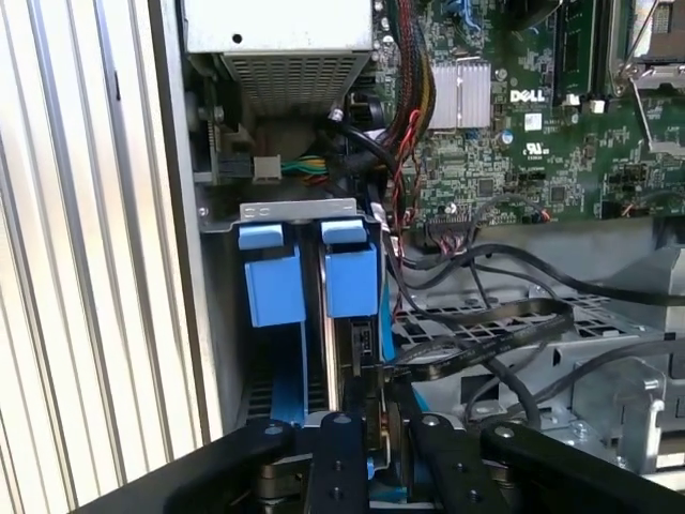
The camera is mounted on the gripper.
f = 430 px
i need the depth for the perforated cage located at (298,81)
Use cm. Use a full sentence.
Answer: Seen from the camera, the perforated cage located at (298,81) lies at a depth of 18.4 cm.
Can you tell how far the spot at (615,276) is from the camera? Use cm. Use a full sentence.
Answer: Measured from the camera, the spot at (615,276) is 29.7 cm away.
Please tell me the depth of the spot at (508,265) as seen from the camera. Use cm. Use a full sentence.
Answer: Relative to the camera, the spot at (508,265) sits at a depth of 34.0 cm.
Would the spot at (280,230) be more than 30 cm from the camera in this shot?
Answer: No.
